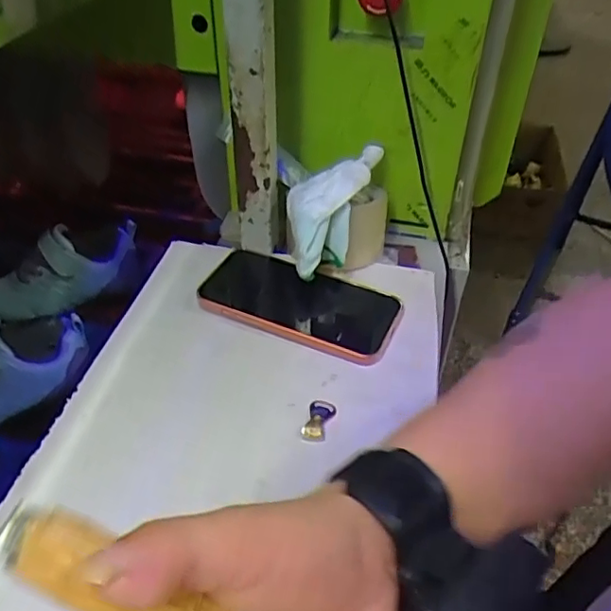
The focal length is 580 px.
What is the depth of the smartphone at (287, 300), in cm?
49.7
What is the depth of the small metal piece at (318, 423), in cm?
40.9
